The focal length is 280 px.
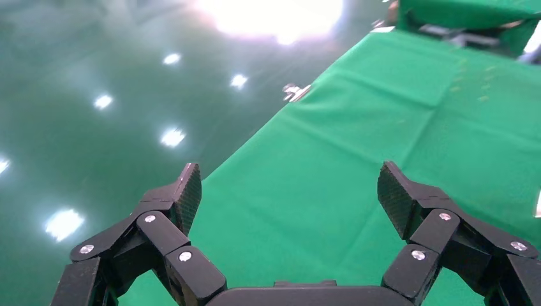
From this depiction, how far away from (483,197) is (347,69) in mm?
505

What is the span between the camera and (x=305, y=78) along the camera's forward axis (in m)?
0.81

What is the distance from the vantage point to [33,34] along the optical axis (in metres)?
0.94

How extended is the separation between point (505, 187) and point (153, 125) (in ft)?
2.65

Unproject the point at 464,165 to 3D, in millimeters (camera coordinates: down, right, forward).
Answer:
(20, 439, 624)

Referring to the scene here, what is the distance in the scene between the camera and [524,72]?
84.1 centimetres

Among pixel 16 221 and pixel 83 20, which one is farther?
pixel 83 20

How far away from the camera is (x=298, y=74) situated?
32.14 inches

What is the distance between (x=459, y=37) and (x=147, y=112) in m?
1.45

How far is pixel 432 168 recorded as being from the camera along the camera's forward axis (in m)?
0.62

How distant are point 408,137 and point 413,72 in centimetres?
29.1

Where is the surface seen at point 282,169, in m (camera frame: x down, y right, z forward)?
(0.030, 0.026, 0.610)

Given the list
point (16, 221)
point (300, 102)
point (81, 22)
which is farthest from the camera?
point (81, 22)

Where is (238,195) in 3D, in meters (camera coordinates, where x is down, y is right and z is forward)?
(0.079, -0.066, 0.562)

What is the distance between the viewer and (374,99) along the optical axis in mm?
778

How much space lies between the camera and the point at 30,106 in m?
0.70

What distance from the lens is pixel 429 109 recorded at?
0.74 meters

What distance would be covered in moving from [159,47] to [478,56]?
104.6 cm

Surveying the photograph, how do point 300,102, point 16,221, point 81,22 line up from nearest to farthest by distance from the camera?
point 16,221
point 300,102
point 81,22

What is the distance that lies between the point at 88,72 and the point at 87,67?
3.4 cm

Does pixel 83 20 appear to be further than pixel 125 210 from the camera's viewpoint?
Yes

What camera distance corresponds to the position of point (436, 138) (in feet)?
2.22

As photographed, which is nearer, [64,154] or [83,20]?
[64,154]
